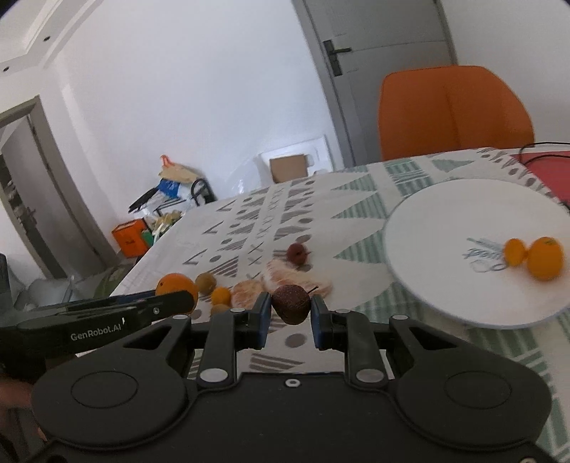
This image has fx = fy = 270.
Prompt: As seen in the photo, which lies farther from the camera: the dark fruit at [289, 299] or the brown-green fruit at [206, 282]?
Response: the brown-green fruit

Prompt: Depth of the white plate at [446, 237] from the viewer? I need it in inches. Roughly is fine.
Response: 9 in

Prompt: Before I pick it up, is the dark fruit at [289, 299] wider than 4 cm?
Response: nope

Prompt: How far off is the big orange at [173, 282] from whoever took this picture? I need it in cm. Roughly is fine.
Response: 21 cm

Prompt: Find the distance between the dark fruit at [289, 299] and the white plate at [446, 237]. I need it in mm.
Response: 196 mm

